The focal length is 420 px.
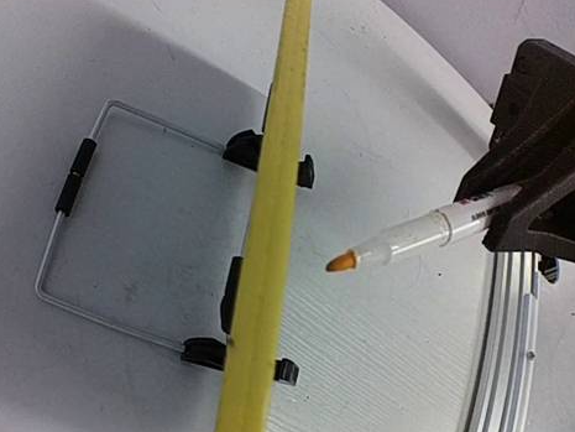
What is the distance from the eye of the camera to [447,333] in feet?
1.250

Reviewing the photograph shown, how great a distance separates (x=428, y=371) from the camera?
34.9cm

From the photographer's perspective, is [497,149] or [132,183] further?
[132,183]

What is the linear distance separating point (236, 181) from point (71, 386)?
190 millimetres

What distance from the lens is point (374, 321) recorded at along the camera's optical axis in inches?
13.32

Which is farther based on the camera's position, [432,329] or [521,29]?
[521,29]

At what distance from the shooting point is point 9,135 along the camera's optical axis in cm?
24.0

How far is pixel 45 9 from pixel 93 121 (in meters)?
0.134

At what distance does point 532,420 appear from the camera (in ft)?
1.315

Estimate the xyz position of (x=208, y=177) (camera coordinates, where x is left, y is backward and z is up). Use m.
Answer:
(0.059, -0.310, 0.029)

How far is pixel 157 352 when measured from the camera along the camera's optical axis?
23.9 cm

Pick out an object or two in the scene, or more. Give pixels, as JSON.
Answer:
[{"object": "thin grey wire stand", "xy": [78, 175]}]

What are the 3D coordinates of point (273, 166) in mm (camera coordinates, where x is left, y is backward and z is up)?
(2, -65, 8)

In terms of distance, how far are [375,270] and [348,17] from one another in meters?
0.361

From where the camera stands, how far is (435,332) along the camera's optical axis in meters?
0.373

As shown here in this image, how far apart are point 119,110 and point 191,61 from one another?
3.61 inches

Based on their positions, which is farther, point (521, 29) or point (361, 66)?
point (521, 29)

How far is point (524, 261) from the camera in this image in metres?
0.504
